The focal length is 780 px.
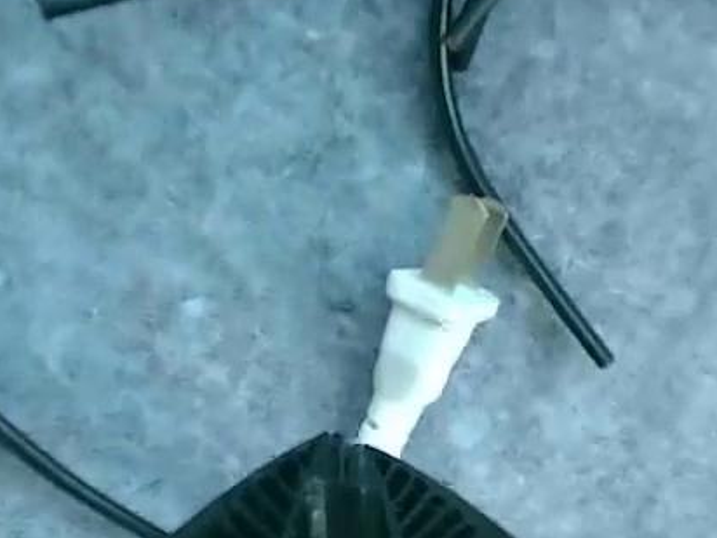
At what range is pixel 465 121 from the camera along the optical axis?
0.456 feet

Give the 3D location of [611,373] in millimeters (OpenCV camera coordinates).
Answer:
(48, 20, 146)

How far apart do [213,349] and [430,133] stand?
56mm

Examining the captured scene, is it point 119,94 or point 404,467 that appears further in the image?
point 119,94

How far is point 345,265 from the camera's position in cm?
14.4

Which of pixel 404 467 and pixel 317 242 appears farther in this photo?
pixel 317 242

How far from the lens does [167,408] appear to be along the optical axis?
15.0cm

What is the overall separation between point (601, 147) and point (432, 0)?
0.127ft

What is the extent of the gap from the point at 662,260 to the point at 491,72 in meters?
0.05

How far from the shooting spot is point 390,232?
14.3 centimetres

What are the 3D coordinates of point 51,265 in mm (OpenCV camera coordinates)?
(-55, 0, 146)

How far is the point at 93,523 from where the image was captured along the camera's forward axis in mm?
156

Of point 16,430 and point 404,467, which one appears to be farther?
point 16,430

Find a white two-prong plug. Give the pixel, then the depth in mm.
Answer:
[422,338], 135 mm

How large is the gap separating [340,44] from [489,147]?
1.23 inches

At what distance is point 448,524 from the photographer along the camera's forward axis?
0.342ft

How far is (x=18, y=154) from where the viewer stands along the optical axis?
0.14 meters

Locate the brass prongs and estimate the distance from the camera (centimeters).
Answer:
(465, 237), 12.8 centimeters

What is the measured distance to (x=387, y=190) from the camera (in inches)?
5.57
